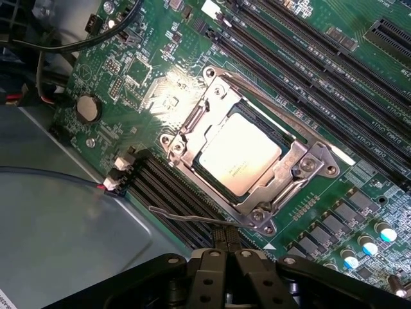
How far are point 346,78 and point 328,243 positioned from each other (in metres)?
0.10

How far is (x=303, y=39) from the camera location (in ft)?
0.46

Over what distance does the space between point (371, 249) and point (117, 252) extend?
15.6 cm

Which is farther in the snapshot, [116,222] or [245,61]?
[116,222]

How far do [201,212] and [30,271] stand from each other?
10.6cm

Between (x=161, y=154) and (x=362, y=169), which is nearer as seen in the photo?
(x=362, y=169)

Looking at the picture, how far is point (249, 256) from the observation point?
0.11m

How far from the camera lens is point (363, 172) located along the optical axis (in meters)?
0.14

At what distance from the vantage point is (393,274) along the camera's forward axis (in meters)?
0.15

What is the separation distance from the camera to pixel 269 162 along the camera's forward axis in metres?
0.15

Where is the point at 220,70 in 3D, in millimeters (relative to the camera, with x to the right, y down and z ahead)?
(10, -55, 158)

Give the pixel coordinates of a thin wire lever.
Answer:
(185, 218)

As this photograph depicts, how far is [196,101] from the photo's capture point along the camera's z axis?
17.0 centimetres

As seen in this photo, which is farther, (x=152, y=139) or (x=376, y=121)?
(x=152, y=139)

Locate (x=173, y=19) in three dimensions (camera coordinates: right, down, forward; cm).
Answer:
(-2.0, -8.9, 16.3)

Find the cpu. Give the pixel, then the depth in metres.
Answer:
(238, 154), 0.159 metres

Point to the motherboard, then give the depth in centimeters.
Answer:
[147,71], 17.8 centimeters

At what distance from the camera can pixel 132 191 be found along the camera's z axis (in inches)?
7.87

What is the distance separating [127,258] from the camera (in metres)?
0.17
